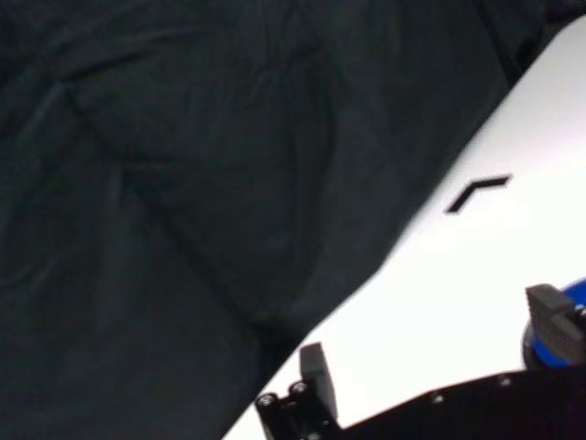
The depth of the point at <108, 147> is 35.3 centimeters.
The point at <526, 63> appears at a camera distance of 65.7 centimeters.
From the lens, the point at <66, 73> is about 33.6 centimeters away.
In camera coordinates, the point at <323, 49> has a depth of 43.2 centimeters.
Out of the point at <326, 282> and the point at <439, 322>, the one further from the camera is the point at <326, 282>.
